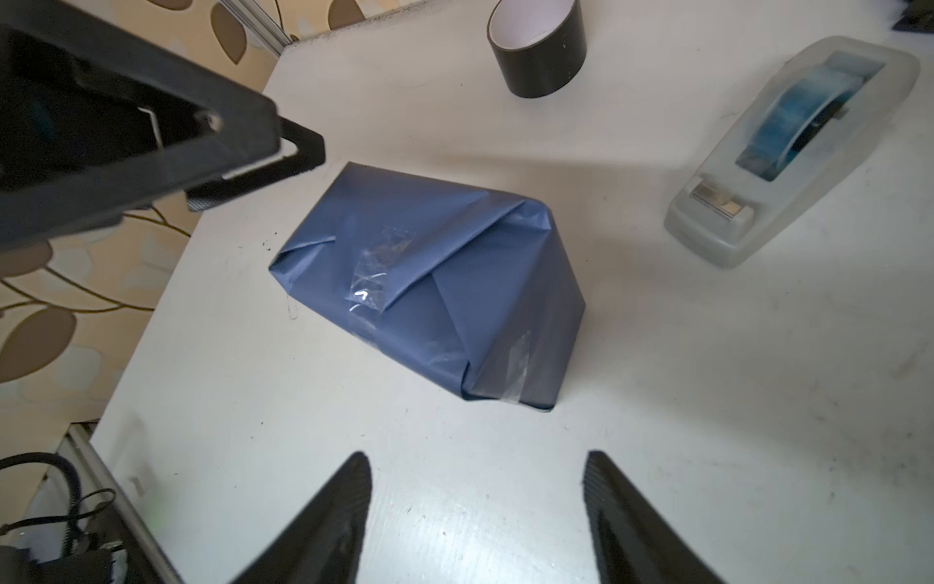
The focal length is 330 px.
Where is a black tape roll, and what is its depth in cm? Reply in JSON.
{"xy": [546, 45], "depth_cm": 27.3}
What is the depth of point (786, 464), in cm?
16.9
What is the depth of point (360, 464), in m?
0.086
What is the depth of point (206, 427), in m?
0.381
